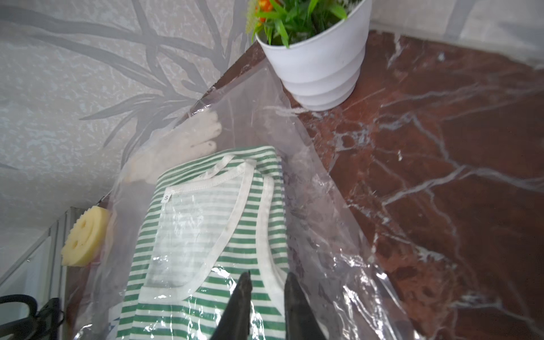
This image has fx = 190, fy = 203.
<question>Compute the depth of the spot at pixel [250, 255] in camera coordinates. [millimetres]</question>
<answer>Maybe 191 mm.</answer>
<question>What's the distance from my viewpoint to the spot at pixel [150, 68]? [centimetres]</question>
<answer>It's roughly 43.4 cm from the lens.</answer>
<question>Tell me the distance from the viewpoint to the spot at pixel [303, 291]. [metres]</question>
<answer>Around 0.078 m.</answer>
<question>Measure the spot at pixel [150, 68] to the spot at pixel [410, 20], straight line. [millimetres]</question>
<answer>approx 502 mm</answer>
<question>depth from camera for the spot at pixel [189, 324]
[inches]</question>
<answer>I'd say 7.3 in.</answer>
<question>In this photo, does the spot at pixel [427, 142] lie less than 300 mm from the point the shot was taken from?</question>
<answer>Yes.</answer>
